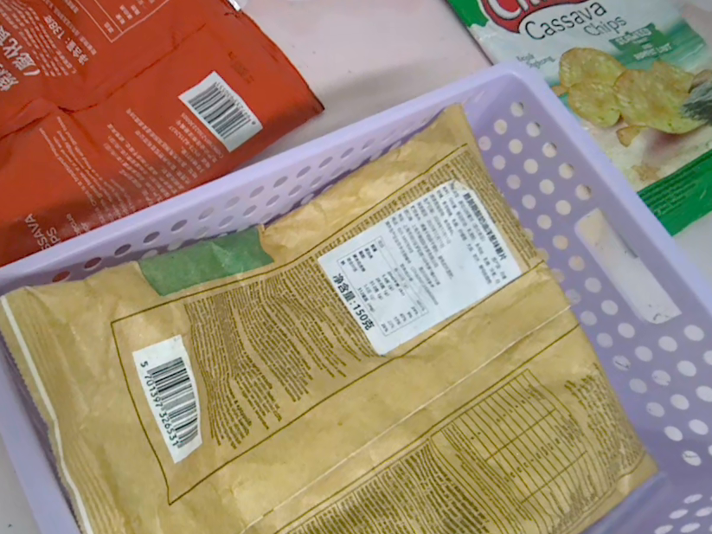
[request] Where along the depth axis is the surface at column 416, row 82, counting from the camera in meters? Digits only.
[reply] 0.471
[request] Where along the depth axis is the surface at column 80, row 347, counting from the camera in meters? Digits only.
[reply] 0.200
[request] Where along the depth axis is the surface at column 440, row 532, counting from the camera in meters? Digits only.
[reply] 0.269
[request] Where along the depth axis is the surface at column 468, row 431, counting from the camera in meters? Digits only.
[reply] 0.301
